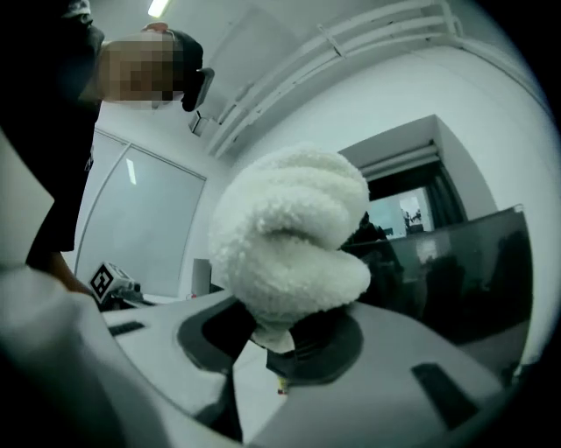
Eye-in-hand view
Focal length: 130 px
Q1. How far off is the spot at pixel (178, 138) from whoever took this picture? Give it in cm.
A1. Roughly 146.2 cm.

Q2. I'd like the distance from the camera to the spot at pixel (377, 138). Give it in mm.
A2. Roughly 498 mm.

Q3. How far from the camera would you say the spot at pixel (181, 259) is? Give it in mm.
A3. Roughly 1314 mm.

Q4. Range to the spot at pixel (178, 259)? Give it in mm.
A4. Roughly 1292 mm.

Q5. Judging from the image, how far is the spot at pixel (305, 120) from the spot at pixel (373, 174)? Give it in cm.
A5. Roughly 76.5 cm.

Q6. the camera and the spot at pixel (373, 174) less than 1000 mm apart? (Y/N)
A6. Y.

